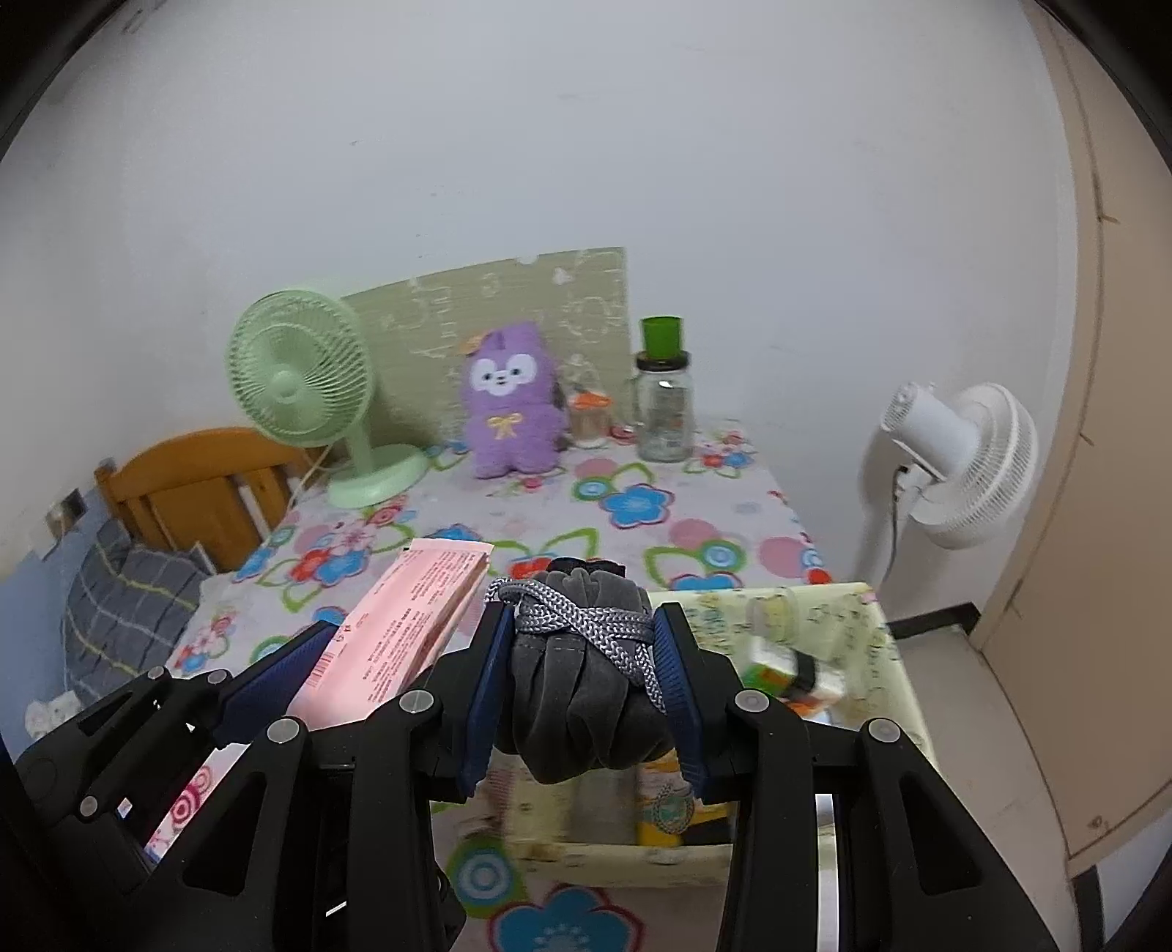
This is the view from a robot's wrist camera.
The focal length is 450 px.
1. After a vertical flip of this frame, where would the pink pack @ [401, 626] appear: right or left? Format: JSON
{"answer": "left"}
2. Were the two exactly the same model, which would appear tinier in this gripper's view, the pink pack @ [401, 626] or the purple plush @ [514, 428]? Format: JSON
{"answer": "the purple plush"}
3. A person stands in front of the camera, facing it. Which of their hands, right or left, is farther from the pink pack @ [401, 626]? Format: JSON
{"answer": "left"}
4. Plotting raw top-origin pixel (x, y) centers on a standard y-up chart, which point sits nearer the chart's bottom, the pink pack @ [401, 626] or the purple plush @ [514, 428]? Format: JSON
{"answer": "the purple plush"}
